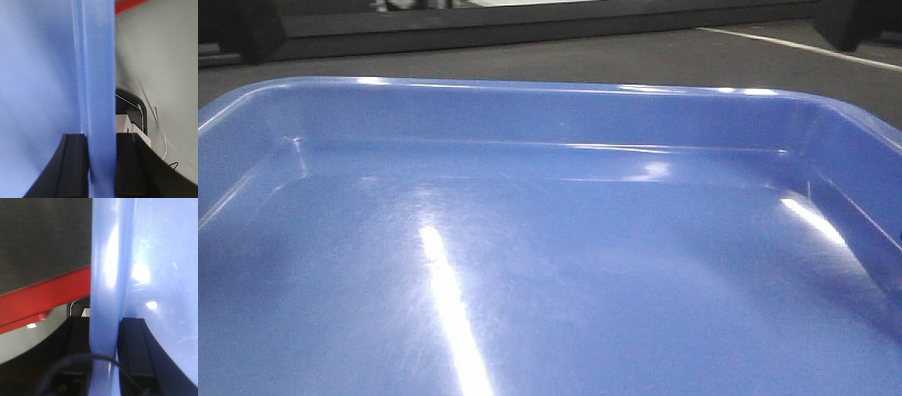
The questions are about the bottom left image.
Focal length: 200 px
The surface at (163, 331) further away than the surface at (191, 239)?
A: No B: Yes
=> B
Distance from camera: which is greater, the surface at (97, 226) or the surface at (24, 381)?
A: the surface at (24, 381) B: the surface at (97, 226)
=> B
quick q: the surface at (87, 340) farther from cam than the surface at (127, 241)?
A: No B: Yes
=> A
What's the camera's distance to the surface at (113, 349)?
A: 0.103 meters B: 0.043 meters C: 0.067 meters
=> A
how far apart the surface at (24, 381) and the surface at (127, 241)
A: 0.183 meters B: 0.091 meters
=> B
